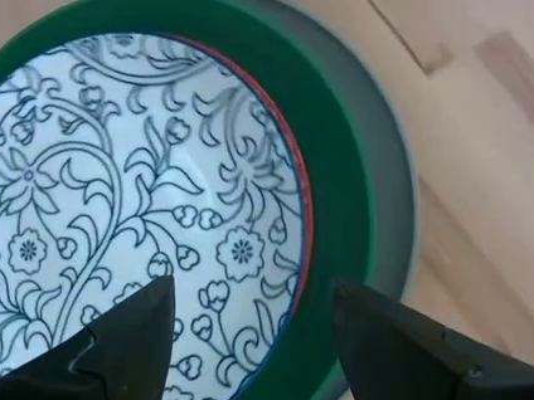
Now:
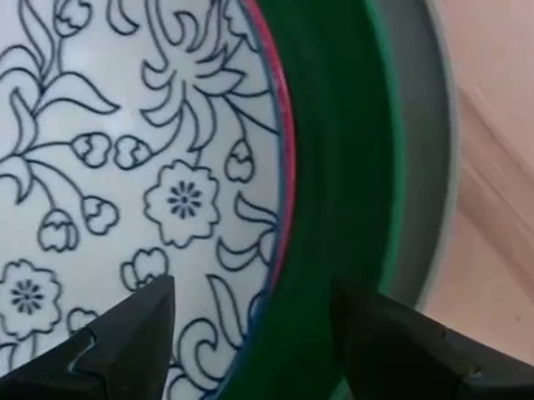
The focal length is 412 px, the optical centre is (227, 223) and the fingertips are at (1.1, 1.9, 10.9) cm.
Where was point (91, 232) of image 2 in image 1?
[181, 268]
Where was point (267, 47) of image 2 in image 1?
[298, 164]
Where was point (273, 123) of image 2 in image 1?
[299, 211]
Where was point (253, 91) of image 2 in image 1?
[288, 190]
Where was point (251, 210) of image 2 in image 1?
[283, 261]
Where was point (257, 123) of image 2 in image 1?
[289, 210]
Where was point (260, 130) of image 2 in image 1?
[291, 214]
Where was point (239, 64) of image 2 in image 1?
[280, 173]
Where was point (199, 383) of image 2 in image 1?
[245, 366]
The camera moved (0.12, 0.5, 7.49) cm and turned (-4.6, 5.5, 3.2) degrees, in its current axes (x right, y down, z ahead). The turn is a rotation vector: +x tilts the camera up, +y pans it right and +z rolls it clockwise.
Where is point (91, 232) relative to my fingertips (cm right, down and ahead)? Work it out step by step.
In image 1: (181, 268)
Lens distortion: small
Without the rotation = (181, 268) rotated by (4.6, -5.5, -3.2) degrees = (142, 239)
Parallax in x = 142 - 91 = 51 px
Pixels from centre = 142 - 227 = -85 px
Depth = (focal length · move right - pixels from centre · move ahead) / parallax = (412 · 0.12 - (-85) · 7.49) / 51 = (49.44 - (-636.65)) / 51 = 686.09 / 51 = 13.5 cm
Right of the camera = (x - centre x) · depth / focal length = (91 - 227) · 13.5 / 412 = -4.5 cm
Down from the camera = (y - centre y) · depth / focal length = (232 - 223) · 13.5 / 412 = 0.3 cm
From the fingertips = (right, down, depth) - fingertips = (-4.5, 0.3, 13.5) - (1.1, 1.9, 10.9) = (-5.6, -1.6, 2.6) cm
Between the fingers? no
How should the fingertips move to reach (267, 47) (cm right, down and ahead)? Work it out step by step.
In image 1: (298, 164)
Lens distortion: small
Without the rotation = (298, 164) rotated by (4.6, -5.5, -3.2) degrees = (254, 128)
Parallax in y = 128 - 47 = 81 px
Pixels from centre = 128 - 223 = -95 px
Depth = (focal length · move down - pixels from centre · move ahead) / parallax = (412 · 0.5 - (-95) · 7.49) / 81 = (206 - (-711.55)) / 81 = 917.55 / 81 = 11.3 cm
Right of the camera = (x - centre x) · depth / focal length = (267 - 227) · 11.3 / 412 = 1.1 cm
Down from the camera = (y - centre y) · depth / focal length = (47 - 223) · 11.3 / 412 = -4.8 cm
From the fingertips = (right, down, depth) - fingertips = (1.1, -4.8, 11.3) - (1.1, 1.9, 10.9) = (0.0, -6.7, 0.4) cm
Between the fingers? no
